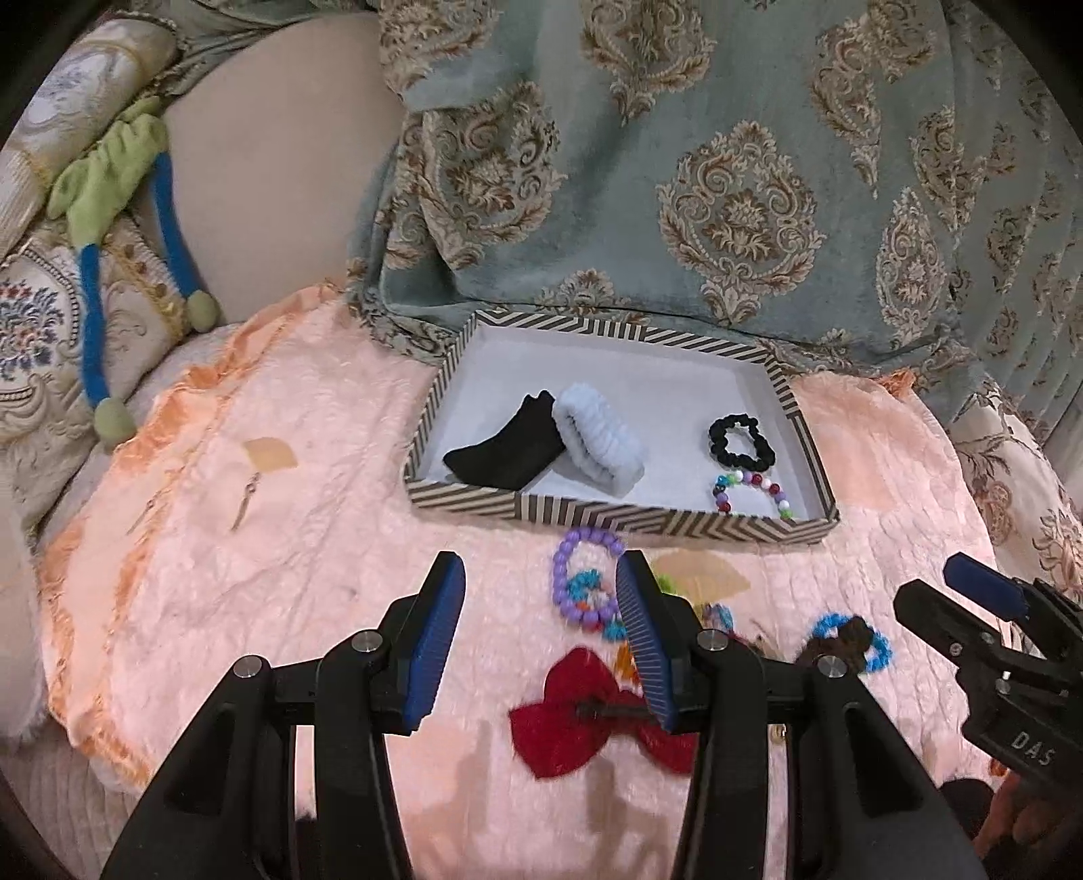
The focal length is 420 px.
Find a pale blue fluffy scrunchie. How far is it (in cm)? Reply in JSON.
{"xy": [603, 447], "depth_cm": 29.9}
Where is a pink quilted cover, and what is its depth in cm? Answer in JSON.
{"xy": [344, 533], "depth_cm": 25.8}
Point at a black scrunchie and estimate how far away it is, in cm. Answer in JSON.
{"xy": [765, 456], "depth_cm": 33.3}
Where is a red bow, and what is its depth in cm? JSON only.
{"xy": [562, 732], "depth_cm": 17.8}
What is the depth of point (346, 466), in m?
0.32
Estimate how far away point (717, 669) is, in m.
0.07
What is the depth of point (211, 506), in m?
0.28
